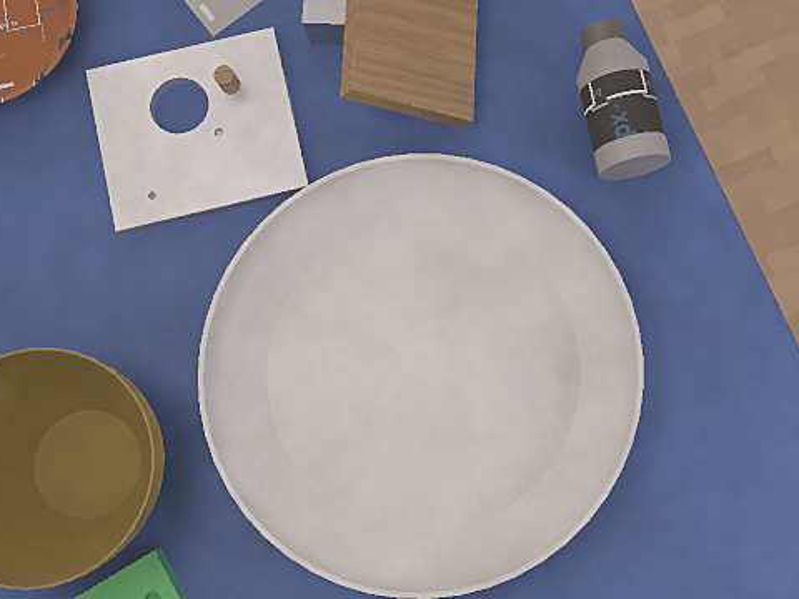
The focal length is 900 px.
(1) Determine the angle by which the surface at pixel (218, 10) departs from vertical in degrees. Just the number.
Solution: 81
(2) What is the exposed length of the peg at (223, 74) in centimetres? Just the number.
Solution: 1.7
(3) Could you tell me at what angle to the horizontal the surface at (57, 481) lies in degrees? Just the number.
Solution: 0
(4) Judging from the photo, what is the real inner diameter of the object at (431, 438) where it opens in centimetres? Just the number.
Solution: 27.0
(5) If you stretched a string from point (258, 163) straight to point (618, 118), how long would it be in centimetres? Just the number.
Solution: 24.2
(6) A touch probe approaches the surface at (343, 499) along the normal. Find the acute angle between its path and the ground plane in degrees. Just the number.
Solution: 89
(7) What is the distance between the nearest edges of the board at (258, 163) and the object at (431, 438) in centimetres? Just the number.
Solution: 2.0
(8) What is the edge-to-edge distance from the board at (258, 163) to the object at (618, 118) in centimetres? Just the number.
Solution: 19.2
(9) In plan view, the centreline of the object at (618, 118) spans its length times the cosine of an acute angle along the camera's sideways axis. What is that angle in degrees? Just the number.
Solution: 79
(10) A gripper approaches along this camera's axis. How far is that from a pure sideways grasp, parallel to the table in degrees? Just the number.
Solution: 79
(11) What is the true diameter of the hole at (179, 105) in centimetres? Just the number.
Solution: 4.0
